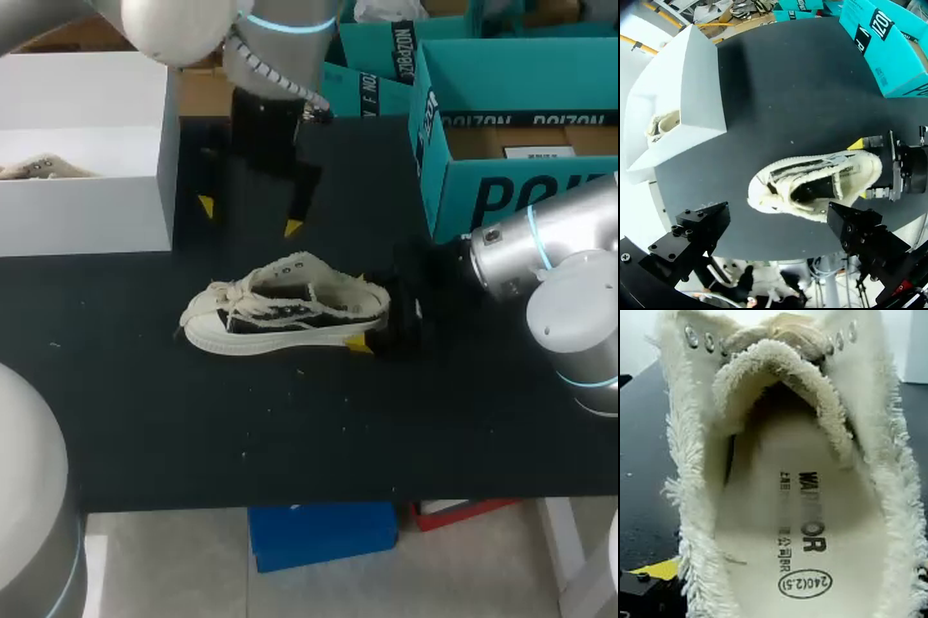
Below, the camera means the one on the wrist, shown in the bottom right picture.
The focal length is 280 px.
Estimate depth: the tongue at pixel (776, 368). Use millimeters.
It's roughly 107 mm from the lens.
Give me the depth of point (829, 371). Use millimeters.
That's 145 mm.
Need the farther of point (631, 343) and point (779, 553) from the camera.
Farther: point (631, 343)
